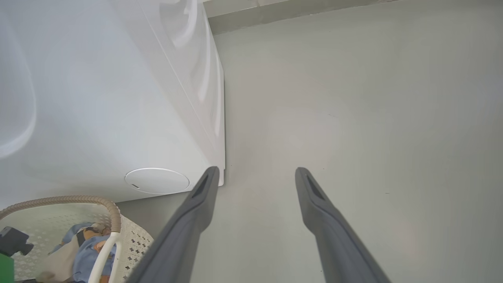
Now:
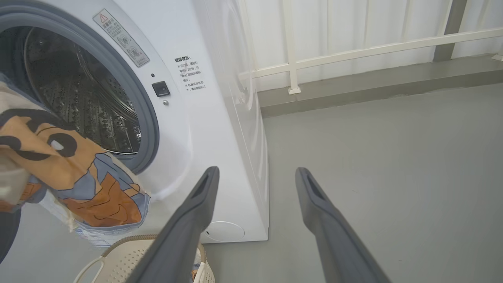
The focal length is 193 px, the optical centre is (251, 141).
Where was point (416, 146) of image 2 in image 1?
[405, 56]
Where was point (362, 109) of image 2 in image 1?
[340, 17]
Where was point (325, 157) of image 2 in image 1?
[295, 76]
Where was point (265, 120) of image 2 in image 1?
[217, 37]
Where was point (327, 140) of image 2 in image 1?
[298, 56]
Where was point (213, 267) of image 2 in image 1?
[153, 228]
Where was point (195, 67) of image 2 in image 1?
out of view
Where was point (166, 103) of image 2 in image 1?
out of view
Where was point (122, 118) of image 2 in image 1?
out of view
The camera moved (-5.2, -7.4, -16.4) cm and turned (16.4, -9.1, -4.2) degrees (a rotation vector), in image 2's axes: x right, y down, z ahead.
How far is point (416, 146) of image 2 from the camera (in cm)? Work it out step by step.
In image 1: (405, 56)
Lens distortion: small
Corrected for the turn = (405, 56) rotated by (-16.4, 9.1, 4.2) degrees = (452, 121)
Shift in x = 452 - 416 = 36 px
Pixels from centre = 452 - 251 = 201 px
Depth = (focal length * move right - pixels from centre * move ahead) / shift = (193 * (-5.2) - 201 * (-16.4)) / 36 = (-1003.6 - (-3296.4)) / 36 = 2292.8 / 36 = 63.7 cm
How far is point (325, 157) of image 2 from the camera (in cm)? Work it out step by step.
In image 1: (295, 76)
Lens distortion: small
Corrected for the turn = (295, 76) rotated by (-16.4, 9.1, 4.2) degrees = (328, 136)
Shift in y = 136 - 157 = -21 px
Pixels from centre = 136 - 141 = -5 px
Depth = (focal length * move down - pixels from centre * move ahead) / shift = (193 * (-7.4) - (-5) * (-16.4)) / (-21) = (-1428.2 - 82) / (-21) = -1510.2 / (-21) = 71.9 cm
